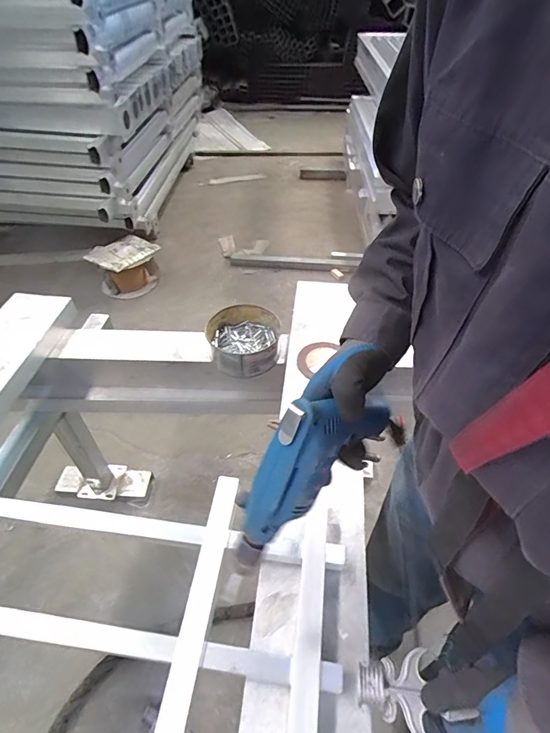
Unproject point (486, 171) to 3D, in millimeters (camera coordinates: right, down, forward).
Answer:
(108, -100, 209)

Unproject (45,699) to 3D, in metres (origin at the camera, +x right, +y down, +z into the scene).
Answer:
(-0.553, 0.802, 0.980)

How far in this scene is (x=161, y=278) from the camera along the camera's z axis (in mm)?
2192

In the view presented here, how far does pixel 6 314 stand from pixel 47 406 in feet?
0.784

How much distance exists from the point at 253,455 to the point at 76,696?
2.542 ft

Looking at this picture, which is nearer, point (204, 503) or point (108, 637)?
point (108, 637)

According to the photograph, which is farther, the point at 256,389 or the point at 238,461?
the point at 238,461

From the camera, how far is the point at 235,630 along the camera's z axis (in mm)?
1034

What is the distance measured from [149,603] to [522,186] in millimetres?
1259

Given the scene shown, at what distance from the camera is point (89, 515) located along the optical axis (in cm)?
57.9

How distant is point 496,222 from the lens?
0.207m

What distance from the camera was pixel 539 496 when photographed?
0.615ft

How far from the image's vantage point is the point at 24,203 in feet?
6.769

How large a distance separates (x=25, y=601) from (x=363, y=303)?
48.69 inches

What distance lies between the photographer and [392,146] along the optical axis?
1.268 ft

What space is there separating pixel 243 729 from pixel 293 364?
575 millimetres

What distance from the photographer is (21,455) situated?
100.4 cm

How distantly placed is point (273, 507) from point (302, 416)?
8.8 cm

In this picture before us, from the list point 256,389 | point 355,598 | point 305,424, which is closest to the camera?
point 305,424

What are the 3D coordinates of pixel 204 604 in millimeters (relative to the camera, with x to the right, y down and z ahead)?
(-86, 293, 501)

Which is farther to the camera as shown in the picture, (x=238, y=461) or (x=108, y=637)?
(x=238, y=461)

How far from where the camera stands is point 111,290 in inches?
83.18

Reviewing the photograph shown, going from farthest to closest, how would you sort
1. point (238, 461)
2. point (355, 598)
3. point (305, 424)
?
point (238, 461), point (355, 598), point (305, 424)
